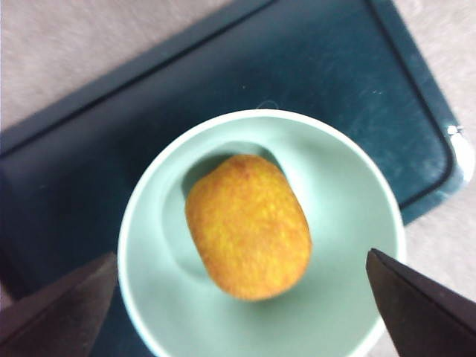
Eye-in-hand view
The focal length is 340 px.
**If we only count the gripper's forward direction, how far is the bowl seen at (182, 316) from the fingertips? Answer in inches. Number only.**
1.0

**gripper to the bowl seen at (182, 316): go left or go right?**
left

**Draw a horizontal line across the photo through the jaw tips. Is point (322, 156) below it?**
no

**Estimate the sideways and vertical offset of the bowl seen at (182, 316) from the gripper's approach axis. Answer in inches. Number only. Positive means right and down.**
[-1.2, 1.9]

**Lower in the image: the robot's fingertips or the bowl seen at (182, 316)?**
the bowl seen at (182, 316)

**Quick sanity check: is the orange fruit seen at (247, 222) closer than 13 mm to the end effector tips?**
no

